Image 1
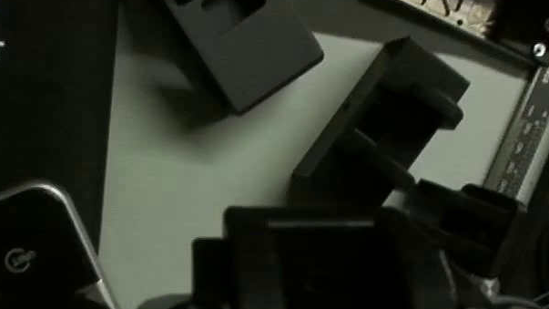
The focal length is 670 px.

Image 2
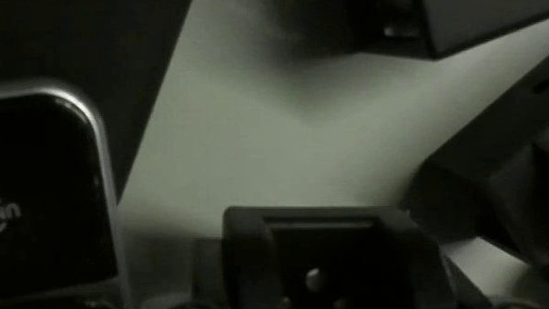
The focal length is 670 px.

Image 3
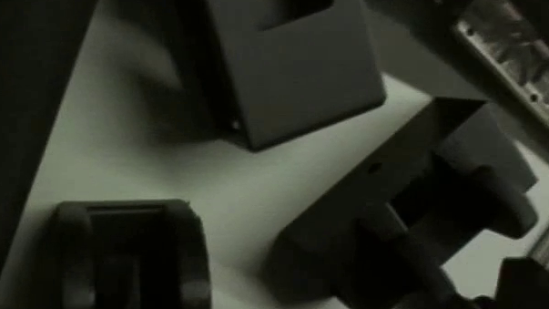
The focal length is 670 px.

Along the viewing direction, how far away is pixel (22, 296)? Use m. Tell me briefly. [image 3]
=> The distance from the camera to pixel (22, 296) is 0.221 meters.
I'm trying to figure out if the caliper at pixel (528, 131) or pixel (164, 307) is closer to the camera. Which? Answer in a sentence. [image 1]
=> Looking at the caliper at pixel (528, 131) and pixel (164, 307), what sits nearer the lens is pixel (164, 307).
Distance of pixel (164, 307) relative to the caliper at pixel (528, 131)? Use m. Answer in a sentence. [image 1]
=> Measured point to point, the caliper at pixel (528, 131) and pixel (164, 307) are 0.256 meters apart.
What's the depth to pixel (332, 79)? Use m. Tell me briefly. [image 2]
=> The distance between the lens and pixel (332, 79) is 0.205 meters.
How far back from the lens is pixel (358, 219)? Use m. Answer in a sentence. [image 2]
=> From the look of it, pixel (358, 219) is 0.160 meters from the camera.
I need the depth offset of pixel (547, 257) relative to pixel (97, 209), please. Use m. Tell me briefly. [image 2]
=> The range offset of pixel (547, 257) beyond pixel (97, 209) is 0.046 meters.
